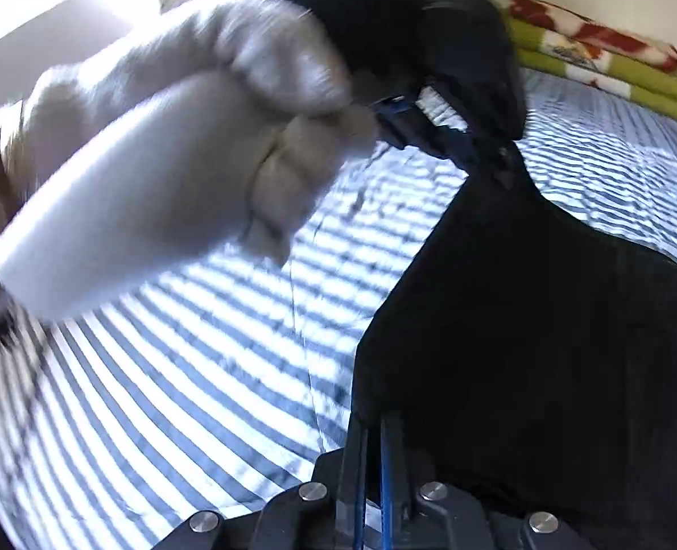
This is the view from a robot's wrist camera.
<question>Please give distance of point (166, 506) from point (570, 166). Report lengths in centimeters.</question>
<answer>49.8 centimeters</answer>
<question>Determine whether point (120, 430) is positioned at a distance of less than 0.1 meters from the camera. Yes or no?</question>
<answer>no</answer>
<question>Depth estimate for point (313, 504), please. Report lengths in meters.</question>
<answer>0.067 meters</answer>
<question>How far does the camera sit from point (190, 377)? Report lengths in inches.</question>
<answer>9.1 inches</answer>
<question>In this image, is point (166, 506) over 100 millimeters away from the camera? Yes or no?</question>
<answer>yes</answer>
